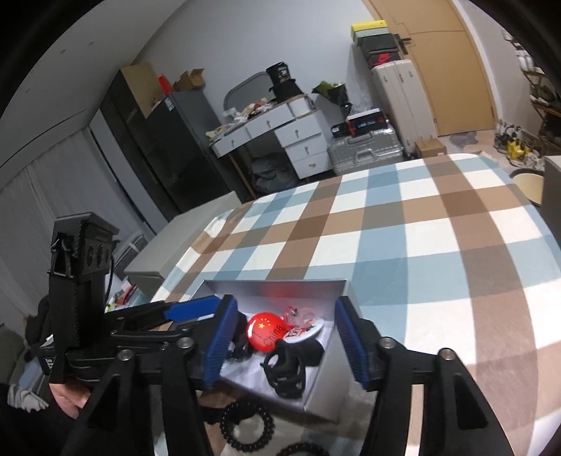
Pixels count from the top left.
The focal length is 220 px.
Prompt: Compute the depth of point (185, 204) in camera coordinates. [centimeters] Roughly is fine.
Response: 234 centimeters

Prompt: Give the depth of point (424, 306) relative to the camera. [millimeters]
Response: 162 millimeters

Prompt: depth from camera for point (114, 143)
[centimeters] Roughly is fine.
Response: 201 centimeters

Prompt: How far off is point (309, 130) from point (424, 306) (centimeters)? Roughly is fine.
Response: 157 centimeters

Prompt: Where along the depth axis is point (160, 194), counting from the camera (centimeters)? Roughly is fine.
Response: 239 centimeters

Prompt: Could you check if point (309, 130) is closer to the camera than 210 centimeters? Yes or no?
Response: Yes

